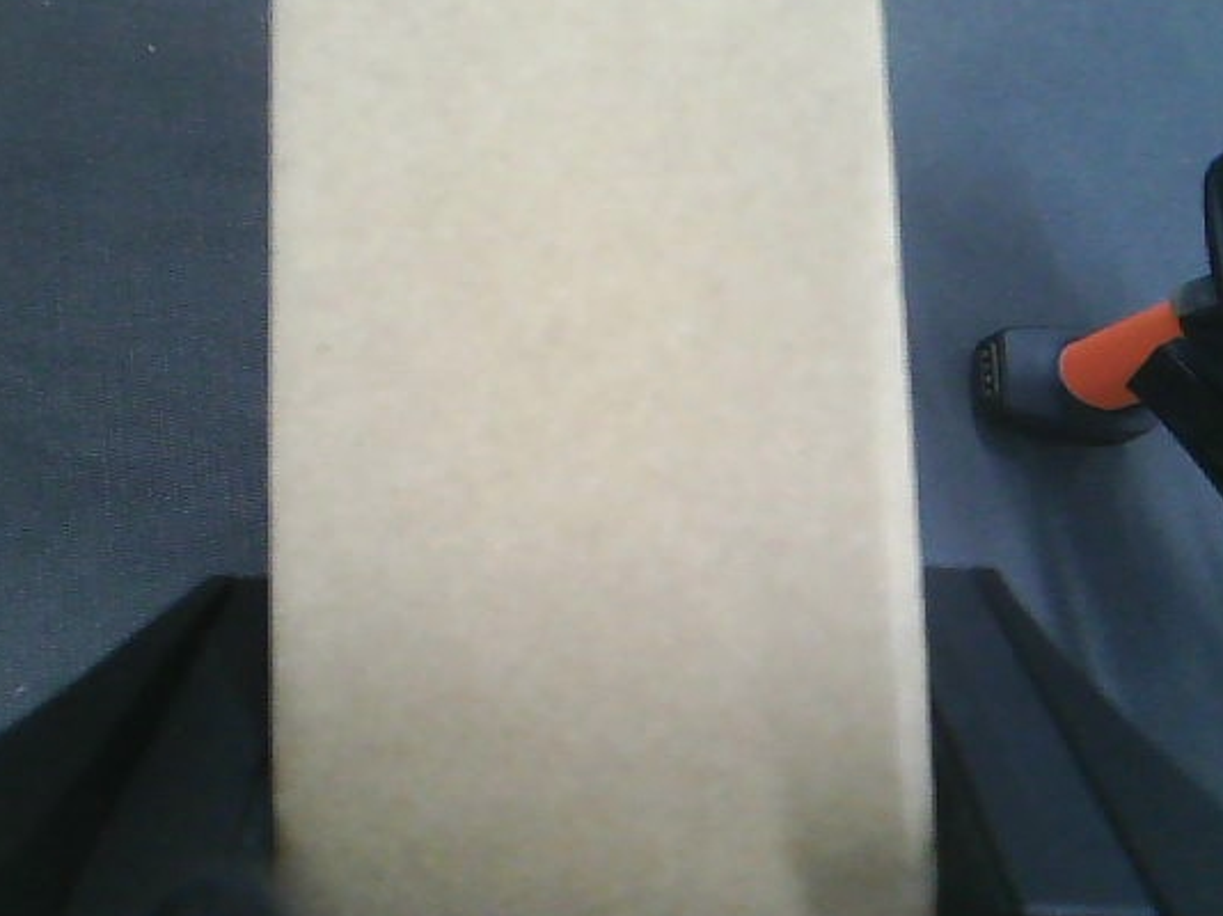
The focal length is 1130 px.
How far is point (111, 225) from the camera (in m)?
0.351
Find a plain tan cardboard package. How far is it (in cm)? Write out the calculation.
Position in the image: (601, 658)
Endpoints: (275, 373), (903, 373)
Apparent span = 903 - 275 = 628 px
Actual span ~ 4.5 cm
Depth = focal length * actual span / apparent span = 1130 * 4.5 / 628 = 8.1 cm
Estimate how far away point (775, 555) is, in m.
0.078
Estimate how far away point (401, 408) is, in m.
0.082
